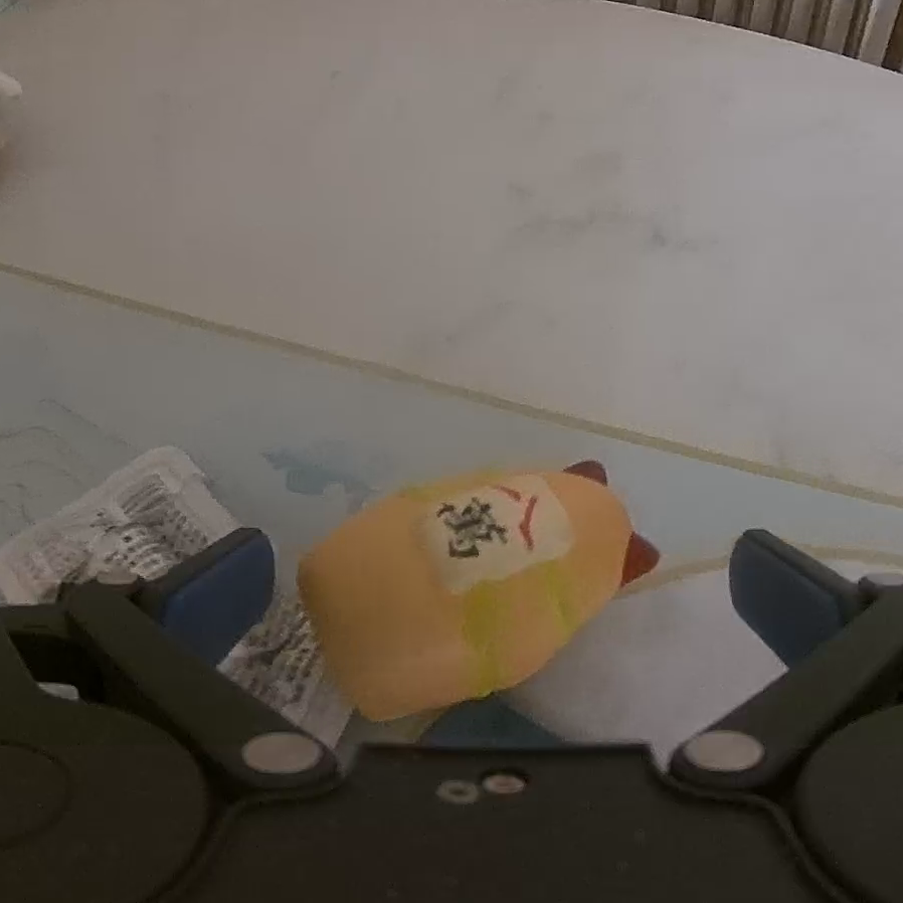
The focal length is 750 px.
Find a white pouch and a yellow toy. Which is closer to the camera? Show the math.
White pouch: at (121, 531), depth ≈ 17.4 cm
Yellow toy: at (473, 601), depth ≈ 13.7 cm
Comparison: 13.7 < 17.4
Closer to the camera: yellow toy
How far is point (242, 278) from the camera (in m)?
0.259
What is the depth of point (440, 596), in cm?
13.7
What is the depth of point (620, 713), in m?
0.164
